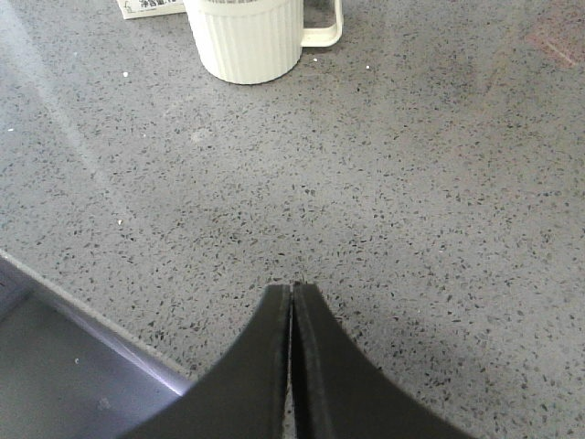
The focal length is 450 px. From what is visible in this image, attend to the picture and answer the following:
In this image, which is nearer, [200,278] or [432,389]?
[432,389]

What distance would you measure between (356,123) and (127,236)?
155 mm

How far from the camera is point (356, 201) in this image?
0.839ft

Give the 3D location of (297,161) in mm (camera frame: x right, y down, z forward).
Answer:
(5, -29, 274)

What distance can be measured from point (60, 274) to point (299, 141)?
155 millimetres

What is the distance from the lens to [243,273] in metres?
0.23

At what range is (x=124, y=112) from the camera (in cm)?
30.4

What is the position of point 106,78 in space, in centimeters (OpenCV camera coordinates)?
(-13.1, -9.3, 32.4)

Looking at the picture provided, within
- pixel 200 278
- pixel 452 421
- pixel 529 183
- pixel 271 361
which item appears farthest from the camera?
pixel 529 183

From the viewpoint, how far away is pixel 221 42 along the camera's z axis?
11.30 inches

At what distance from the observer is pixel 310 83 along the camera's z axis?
0.31 metres

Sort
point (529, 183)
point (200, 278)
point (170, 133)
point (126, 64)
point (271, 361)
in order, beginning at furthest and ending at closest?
1. point (126, 64)
2. point (170, 133)
3. point (529, 183)
4. point (200, 278)
5. point (271, 361)

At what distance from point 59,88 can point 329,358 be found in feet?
1.03

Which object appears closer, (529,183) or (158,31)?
(529,183)

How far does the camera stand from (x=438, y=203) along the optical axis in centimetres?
25.3

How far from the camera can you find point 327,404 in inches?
2.50

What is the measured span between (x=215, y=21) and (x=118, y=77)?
0.09 m

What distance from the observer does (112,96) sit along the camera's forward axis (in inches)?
12.32

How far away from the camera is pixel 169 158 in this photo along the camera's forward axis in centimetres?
28.0

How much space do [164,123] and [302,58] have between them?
110 mm

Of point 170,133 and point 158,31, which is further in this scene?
point 158,31

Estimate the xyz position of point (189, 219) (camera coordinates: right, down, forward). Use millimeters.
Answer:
(-56, 6, 254)

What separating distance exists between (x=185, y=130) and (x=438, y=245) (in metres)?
0.17
